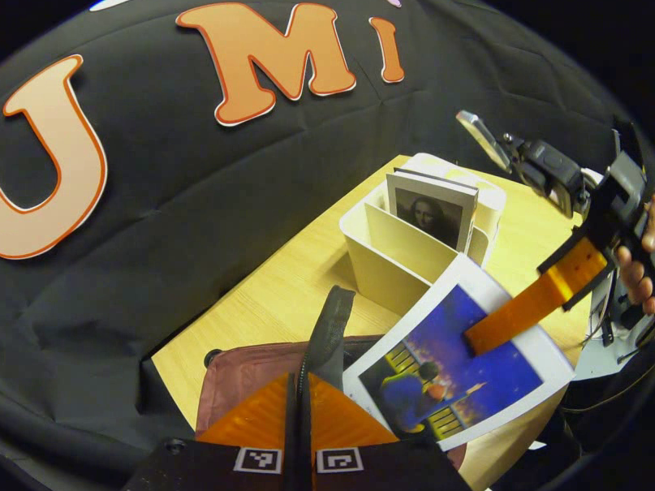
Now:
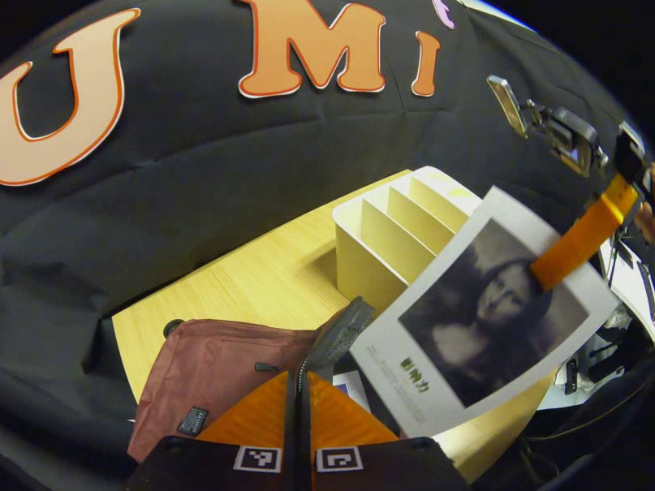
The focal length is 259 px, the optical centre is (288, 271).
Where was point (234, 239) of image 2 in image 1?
[251, 261]
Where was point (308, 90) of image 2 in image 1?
[284, 104]
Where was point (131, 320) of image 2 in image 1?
[170, 358]
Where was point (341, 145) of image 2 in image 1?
[330, 150]
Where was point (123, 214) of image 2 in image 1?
[140, 263]
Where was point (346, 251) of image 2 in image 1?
[359, 256]
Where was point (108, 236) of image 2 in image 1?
[130, 286]
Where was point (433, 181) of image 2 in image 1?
[428, 167]
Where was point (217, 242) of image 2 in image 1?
[235, 268]
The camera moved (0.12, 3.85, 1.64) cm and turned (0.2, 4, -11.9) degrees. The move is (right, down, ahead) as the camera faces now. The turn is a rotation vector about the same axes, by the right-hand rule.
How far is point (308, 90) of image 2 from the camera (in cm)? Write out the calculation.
Same point in image 1: (284, 104)
Lens distortion: too large to triangulate
Estimated depth ≈ 36.2 cm
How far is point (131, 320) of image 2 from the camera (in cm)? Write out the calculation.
Same point in image 1: (170, 358)
Lens distortion: too large to triangulate
Estimated depth ≈ 50.9 cm
